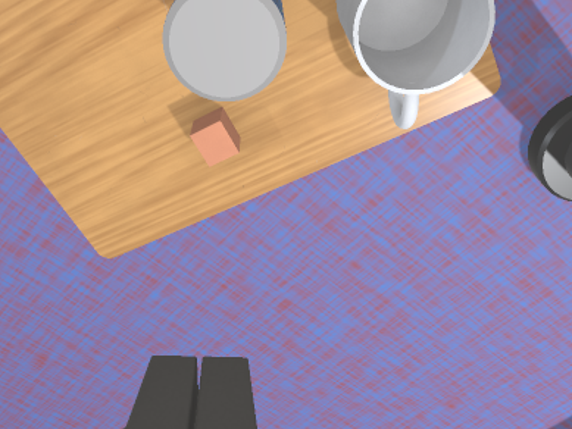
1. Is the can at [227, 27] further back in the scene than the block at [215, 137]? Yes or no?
no
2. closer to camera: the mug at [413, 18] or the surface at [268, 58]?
the surface at [268, 58]
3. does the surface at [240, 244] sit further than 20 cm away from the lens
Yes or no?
yes
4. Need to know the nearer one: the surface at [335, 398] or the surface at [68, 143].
the surface at [68, 143]
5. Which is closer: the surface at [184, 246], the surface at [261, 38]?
the surface at [261, 38]
